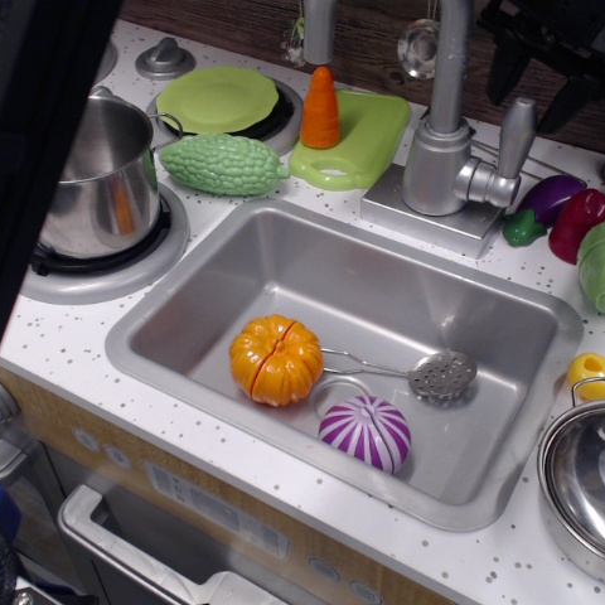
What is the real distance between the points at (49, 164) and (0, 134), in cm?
1.4
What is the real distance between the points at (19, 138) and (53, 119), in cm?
0.8
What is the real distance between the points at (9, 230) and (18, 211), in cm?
0.5
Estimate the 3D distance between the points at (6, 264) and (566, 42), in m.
0.351
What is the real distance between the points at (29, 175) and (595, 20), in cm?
34.2
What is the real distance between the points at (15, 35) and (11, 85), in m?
0.009
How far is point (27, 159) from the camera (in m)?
0.160
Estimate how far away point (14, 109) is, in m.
0.152
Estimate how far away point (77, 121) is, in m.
0.165
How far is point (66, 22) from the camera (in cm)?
15.1
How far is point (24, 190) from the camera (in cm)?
16.4
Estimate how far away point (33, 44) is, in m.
0.148
